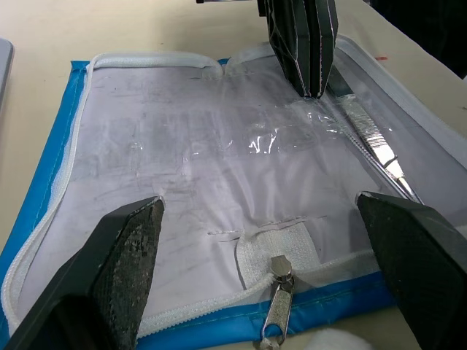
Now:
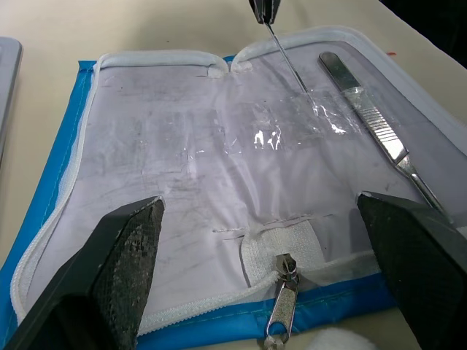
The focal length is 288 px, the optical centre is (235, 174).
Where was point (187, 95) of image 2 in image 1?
[181, 97]
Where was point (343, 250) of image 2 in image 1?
[338, 251]
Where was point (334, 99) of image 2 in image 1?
[328, 106]
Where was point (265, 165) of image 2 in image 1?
[260, 168]
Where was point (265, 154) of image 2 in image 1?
[260, 157]
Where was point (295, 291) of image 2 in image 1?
[290, 293]
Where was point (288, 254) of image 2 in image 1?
[283, 256]
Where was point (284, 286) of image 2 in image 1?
[279, 288]
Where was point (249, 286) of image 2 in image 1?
[245, 289]
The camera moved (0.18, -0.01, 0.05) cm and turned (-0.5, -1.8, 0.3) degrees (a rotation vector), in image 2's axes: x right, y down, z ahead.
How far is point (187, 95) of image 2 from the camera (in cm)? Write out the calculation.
In image 1: (181, 97)
Lens distortion: small
Corrected for the turn = (181, 97) rotated by (0.5, 1.8, -0.3) degrees = (190, 95)
Shift in x = 190 − 187 = 3 px, too small to triangulate
Depth ≈ 15.5 cm
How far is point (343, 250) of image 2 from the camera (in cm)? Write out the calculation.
In image 1: (338, 251)
Lens distortion: small
Corrected for the turn = (338, 251) rotated by (0.5, 1.8, -0.3) degrees = (348, 249)
Shift in x = 348 − 343 = 5 px, too small to triangulate
Depth ≈ 9.5 cm
